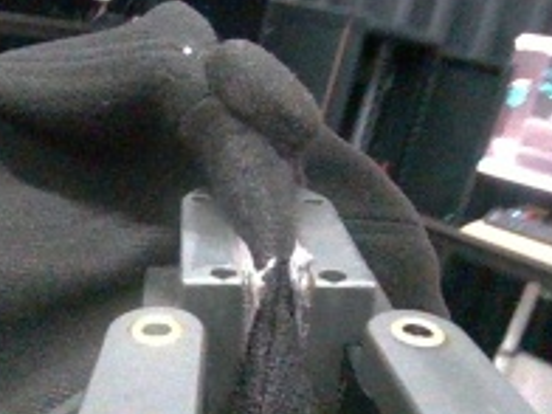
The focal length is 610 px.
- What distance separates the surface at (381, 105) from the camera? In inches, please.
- 84.1 inches.
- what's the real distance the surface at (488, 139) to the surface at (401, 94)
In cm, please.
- They're about 50.8 centimetres apart.
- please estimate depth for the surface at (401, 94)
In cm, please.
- Maybe 209.6 centimetres.
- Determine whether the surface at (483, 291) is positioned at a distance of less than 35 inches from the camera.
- No
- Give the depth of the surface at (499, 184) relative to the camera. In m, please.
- About 1.656 metres from the camera.
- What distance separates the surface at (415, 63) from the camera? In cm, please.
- About 205.7 centimetres.
